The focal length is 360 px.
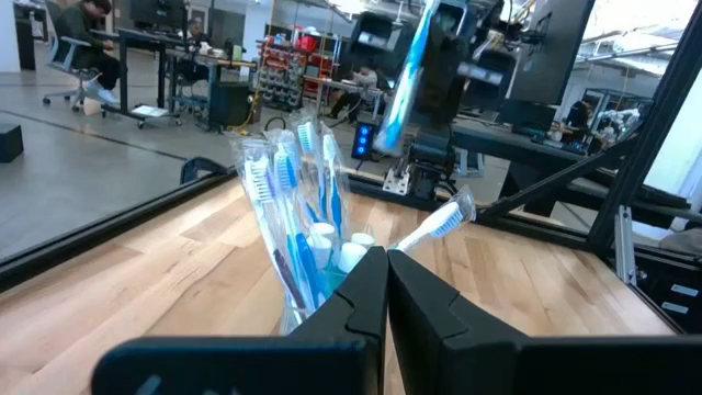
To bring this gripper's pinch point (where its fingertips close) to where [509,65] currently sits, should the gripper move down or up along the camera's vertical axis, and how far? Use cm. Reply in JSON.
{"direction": "up", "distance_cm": 16.4}

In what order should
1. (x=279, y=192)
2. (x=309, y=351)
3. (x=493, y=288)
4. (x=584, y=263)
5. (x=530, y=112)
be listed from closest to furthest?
(x=309, y=351), (x=279, y=192), (x=493, y=288), (x=584, y=263), (x=530, y=112)

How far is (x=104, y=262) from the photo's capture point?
0.385 m

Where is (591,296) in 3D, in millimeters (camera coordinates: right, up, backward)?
(366, -147, -541)

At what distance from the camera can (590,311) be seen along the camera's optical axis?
49.9 cm

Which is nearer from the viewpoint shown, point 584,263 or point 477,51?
point 477,51

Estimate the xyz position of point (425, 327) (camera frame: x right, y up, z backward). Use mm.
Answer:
(13, -24, -67)

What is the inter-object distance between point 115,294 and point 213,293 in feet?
0.297

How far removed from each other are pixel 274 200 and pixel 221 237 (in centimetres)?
25.9

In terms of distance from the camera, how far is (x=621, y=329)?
470 mm

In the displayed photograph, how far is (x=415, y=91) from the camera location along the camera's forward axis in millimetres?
333

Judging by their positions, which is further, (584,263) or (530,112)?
(530,112)

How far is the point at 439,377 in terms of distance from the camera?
60 mm

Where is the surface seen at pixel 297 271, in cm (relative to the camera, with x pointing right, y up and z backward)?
(-4.3, -5.4, -27.4)

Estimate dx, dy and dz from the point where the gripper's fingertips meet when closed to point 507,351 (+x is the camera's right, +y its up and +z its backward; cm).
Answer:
(0.7, 0.2, 7.1)

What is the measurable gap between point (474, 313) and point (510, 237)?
0.700 meters

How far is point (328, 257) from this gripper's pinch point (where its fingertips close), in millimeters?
203

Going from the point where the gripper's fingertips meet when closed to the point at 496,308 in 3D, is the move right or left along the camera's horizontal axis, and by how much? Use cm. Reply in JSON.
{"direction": "right", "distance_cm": 17.5}

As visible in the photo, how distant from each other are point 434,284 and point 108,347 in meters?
0.325

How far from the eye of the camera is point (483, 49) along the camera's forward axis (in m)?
0.378

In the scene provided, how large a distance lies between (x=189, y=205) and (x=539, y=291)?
546mm

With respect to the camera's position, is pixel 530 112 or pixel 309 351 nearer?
pixel 309 351

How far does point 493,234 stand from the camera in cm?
69.6

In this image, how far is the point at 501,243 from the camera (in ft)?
2.176

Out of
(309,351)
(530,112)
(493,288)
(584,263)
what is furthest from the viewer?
(530,112)

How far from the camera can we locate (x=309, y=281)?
0.922ft

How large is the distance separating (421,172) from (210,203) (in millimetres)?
413
